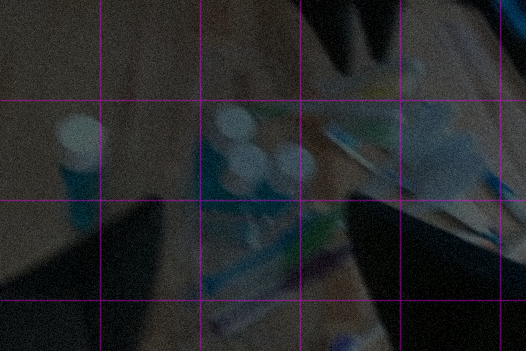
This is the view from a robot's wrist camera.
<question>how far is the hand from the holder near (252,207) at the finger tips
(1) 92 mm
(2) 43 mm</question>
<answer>(1) 92 mm</answer>
